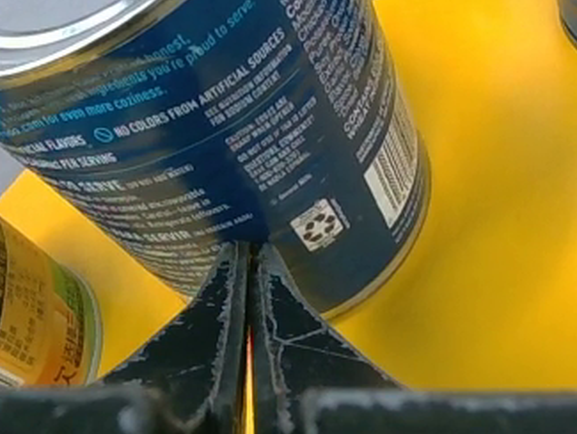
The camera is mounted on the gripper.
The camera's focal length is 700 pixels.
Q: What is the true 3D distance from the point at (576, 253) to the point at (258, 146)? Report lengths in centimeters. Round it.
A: about 9 centimeters
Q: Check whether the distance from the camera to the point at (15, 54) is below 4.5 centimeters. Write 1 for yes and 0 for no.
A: 0
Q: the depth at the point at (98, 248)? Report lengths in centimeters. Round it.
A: about 23 centimeters
